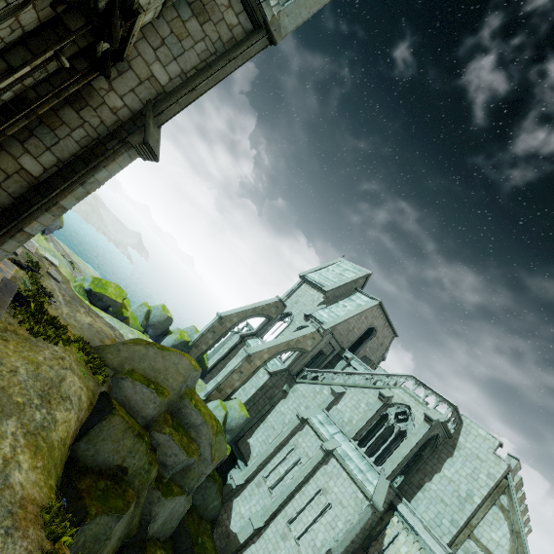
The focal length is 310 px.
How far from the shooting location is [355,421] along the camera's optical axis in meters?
23.5

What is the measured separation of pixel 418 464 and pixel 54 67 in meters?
27.7

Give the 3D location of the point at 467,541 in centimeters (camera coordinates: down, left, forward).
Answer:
(1561, -1125, 1883)

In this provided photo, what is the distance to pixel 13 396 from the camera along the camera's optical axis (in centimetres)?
1012

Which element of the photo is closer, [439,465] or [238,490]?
[439,465]

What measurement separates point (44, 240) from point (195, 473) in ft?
65.7

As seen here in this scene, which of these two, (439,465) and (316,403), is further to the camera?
(316,403)

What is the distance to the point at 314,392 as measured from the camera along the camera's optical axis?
1055 inches

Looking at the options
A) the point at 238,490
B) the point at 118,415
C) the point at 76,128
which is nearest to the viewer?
the point at 76,128

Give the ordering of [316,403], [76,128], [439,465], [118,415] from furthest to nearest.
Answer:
[316,403], [439,465], [118,415], [76,128]

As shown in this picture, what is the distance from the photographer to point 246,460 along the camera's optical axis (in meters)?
25.8

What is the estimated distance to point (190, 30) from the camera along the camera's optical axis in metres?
9.36

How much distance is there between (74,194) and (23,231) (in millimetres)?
1711

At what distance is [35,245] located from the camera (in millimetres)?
21042

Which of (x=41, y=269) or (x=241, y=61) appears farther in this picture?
(x=41, y=269)

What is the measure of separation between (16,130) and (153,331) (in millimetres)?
22677

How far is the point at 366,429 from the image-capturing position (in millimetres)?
22726

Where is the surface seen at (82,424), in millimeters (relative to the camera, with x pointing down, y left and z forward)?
(6084, 8066, 12936)

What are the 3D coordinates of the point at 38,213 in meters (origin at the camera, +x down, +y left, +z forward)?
(-1.81, 6.82, 8.79)

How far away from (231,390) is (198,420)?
8034 mm

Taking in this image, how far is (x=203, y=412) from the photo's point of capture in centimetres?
1871

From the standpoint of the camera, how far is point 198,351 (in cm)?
3153

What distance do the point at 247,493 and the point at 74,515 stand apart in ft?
49.0
